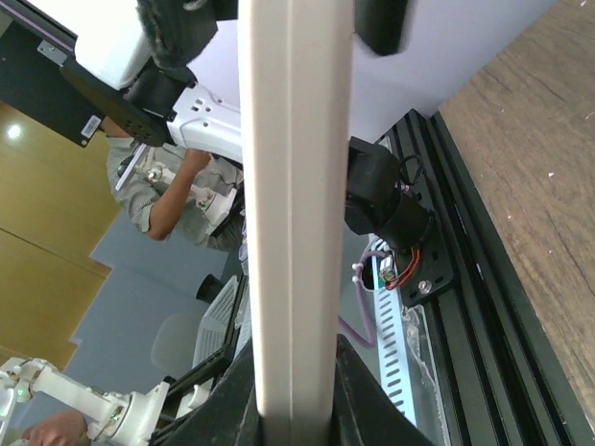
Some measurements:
> Distance of point (10, 48) from the lens, in mm? A rough figure will do. Say it as you would aloud.
seven hundred thirty-one millimetres
> which one is more distant point (155, 37) or point (22, 339)
point (22, 339)
> Roughly how far is point (273, 180) from point (10, 48) in the actual scene, in mm? A rough figure will do. Say it as you would aloud.
nine hundred fifty-seven millimetres
> I want to know how far point (90, 351) is from the camera. Answer in mm. A rough figure will do. Say it as you would aloud.
three thousand thirteen millimetres
> Point (273, 180) is how far from the camera, in mm? A rough figure will do. Say it as you would aloud.
forty-six millimetres
